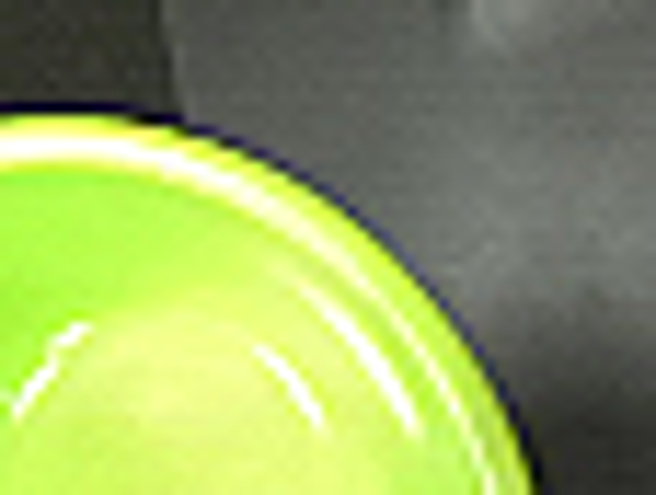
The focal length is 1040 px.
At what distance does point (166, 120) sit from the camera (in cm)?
50.1

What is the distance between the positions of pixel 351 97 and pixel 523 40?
0.076m

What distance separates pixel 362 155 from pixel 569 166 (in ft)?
0.280

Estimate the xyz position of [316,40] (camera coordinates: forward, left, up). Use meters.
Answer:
(0.440, 0.005, 0.089)

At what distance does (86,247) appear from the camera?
18.1 centimetres

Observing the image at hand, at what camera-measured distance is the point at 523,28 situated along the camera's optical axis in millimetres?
407

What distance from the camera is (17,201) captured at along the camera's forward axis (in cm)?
16.7

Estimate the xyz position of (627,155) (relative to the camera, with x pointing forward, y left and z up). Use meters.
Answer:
(0.389, -0.113, 0.035)

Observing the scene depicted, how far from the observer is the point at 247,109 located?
0.450 m

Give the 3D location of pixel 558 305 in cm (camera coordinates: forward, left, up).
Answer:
(39.3, -8.6, -2.1)

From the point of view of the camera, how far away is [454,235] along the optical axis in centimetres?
41.2

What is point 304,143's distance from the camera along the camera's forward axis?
43.9 cm

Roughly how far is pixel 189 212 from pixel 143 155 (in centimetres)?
1.7

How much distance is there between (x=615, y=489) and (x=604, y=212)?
0.099m

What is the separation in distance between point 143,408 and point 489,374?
0.755ft

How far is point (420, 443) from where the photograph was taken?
16.8 cm

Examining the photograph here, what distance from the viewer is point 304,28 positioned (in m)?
0.442
